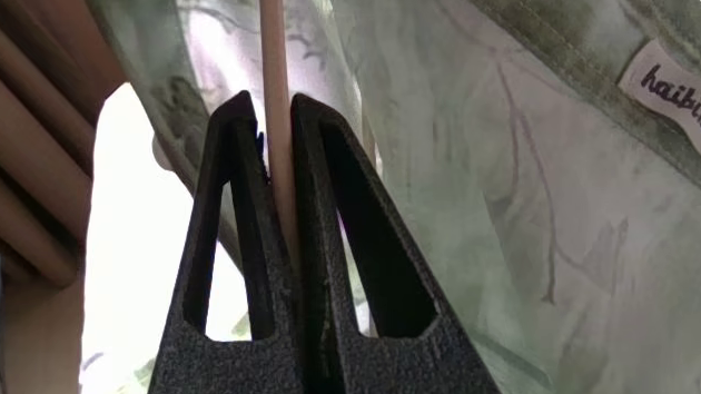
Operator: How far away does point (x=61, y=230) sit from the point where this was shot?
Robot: 1.61 m.
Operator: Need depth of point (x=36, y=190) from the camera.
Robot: 1.51 m.
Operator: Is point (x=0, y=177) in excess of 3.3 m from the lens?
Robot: No.
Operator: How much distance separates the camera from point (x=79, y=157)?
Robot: 1.56 m.
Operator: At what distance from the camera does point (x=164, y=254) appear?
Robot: 0.59 m.
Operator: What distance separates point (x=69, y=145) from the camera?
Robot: 1.53 m.
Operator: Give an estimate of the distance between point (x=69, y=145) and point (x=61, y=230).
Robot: 0.22 m.
